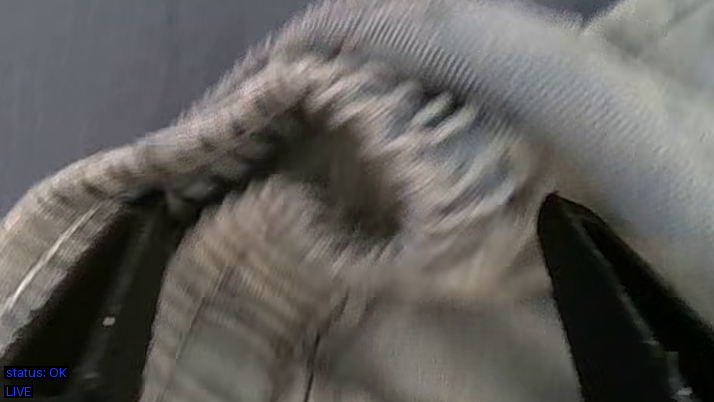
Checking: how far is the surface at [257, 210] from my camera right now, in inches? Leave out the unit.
5.0
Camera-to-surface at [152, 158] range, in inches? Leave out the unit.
4.5
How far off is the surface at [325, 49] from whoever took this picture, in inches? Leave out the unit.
4.5
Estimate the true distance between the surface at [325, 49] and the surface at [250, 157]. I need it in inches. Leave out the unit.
1.0
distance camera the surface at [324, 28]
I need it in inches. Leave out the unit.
4.6
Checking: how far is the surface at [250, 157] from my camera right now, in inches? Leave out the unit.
4.9
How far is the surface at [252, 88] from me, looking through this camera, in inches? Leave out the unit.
4.6
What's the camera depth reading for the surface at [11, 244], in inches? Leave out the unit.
4.7
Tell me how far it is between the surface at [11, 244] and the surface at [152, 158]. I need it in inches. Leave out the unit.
1.4
